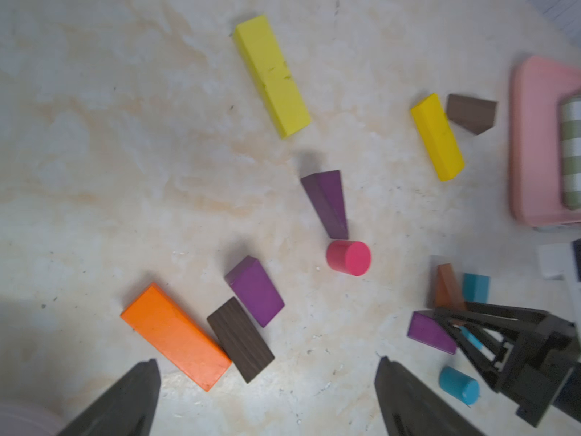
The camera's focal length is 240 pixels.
To reach the pink cylinder, the hand has to go right.
In the gripper's forward direction, the gap from the tips to the orange bar located at column 154, row 315 measures 7 cm.
The left-right offset of the orange bar located at column 154, row 315 with respect to the end effector is 8 cm to the left.
The axial distance from the jaws to the small purple block located at column 248, row 280 is 10 cm.
The off-center distance of the small purple block located at column 248, row 280 from the gripper centerline is 1 cm to the left.
